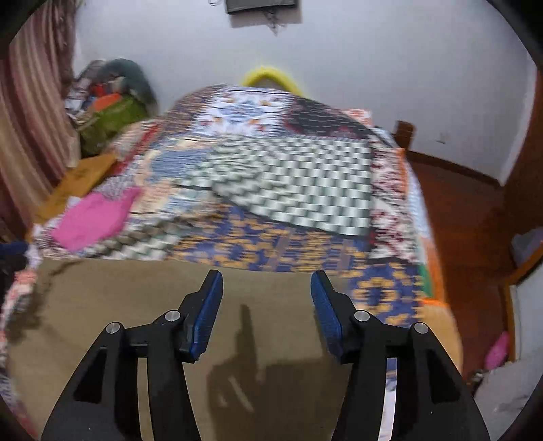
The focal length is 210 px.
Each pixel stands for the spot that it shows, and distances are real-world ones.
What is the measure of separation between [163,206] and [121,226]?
100 mm

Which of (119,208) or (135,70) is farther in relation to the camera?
(135,70)

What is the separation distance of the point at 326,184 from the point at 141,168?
1.252ft

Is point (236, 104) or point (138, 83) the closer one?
point (236, 104)

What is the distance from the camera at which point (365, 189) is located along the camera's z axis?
278 millimetres

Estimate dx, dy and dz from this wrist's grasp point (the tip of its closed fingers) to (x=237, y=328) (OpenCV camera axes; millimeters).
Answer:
(-23, 47, 24)

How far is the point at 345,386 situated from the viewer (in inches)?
4.77

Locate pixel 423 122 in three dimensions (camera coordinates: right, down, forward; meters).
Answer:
(1.079, -0.696, 0.997)

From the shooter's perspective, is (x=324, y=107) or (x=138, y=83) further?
(x=138, y=83)

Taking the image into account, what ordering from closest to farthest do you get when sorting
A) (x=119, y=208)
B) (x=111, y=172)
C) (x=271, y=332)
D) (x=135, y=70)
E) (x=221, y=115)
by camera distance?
(x=271, y=332) < (x=119, y=208) < (x=221, y=115) < (x=111, y=172) < (x=135, y=70)

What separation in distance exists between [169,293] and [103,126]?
153.1 cm

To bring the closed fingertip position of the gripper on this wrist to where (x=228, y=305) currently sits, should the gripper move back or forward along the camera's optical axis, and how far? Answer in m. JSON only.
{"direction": "forward", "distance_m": 0.035}

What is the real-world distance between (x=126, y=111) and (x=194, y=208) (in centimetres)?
150.2

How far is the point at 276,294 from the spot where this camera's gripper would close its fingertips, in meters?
0.047

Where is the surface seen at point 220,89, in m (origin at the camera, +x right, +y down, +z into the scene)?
(-0.137, -0.413, 0.534)

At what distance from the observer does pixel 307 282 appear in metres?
0.179

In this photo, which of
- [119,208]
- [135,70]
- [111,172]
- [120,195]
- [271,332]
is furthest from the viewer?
[135,70]

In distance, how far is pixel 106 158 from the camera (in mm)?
648

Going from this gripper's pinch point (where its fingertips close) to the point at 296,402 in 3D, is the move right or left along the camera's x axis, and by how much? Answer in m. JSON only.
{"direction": "right", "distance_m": 0.024}

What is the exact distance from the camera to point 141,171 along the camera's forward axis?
1.265 ft

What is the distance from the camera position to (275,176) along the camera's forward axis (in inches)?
13.00

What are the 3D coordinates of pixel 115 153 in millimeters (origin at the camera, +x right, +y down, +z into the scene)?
(-624, -299, 671)

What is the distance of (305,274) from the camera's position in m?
0.186

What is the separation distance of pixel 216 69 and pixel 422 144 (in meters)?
1.521

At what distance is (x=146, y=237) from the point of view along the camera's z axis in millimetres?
250

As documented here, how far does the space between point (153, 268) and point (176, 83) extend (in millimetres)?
1528

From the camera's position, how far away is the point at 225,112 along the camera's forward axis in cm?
47.6
